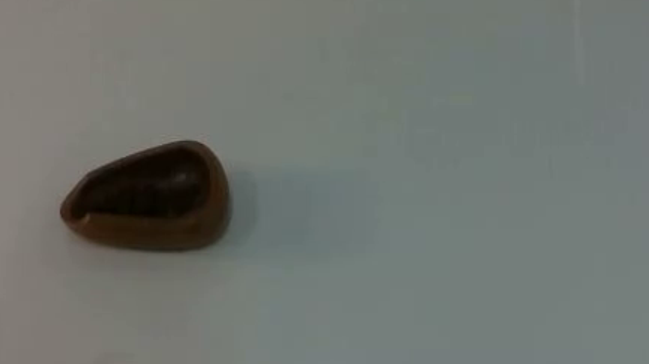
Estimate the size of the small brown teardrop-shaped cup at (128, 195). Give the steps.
Physical size ≈ 9.1 cm
Edge pixels: (68, 195), (230, 195)
Size in pixels = 230 - 68 = 162 px
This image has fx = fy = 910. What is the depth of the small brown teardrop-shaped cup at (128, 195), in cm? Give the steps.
Distance from the camera = focal length * physical size / size in pixels = 910 * 9.1 / 162 = 51.1 cm
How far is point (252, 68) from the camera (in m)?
0.646
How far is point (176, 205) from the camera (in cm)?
53.4
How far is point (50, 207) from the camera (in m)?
0.558
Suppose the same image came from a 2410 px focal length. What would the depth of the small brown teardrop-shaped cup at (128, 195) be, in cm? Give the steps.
Distance from the camera = focal length * physical size / size in pixels = 2410 * 9.1 / 162 = 135.4 cm
